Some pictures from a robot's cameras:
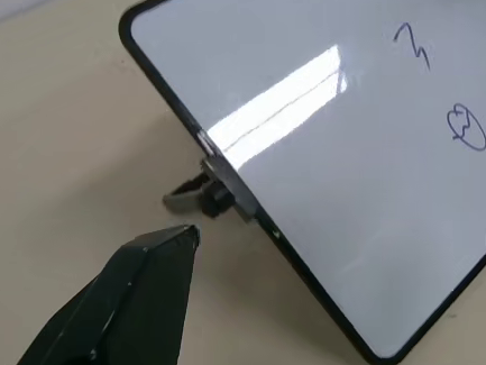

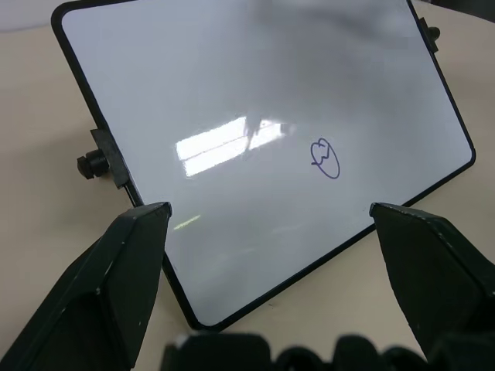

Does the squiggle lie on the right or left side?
right
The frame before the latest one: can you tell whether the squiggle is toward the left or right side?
right
